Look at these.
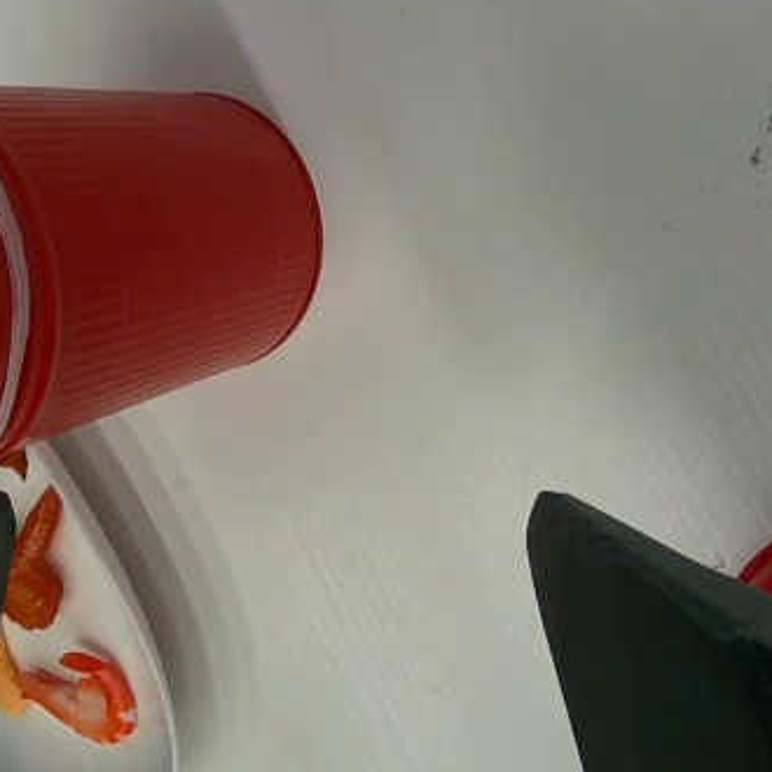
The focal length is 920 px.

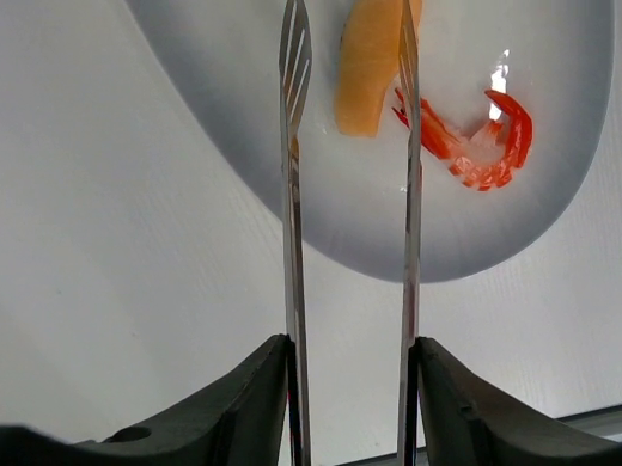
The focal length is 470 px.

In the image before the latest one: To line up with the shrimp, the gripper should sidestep left.
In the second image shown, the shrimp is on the right.
